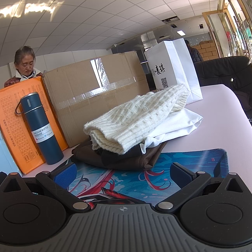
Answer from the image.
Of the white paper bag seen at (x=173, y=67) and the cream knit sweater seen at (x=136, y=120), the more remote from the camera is the white paper bag.
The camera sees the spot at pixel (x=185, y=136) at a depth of 30.8 cm.
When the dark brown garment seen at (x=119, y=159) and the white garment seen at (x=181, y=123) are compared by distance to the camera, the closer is the dark brown garment.
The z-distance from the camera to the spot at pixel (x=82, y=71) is 48.6 cm.
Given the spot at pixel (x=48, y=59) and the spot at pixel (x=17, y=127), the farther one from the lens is the spot at pixel (x=48, y=59).
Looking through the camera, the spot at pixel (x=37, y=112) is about 36.6 cm away.
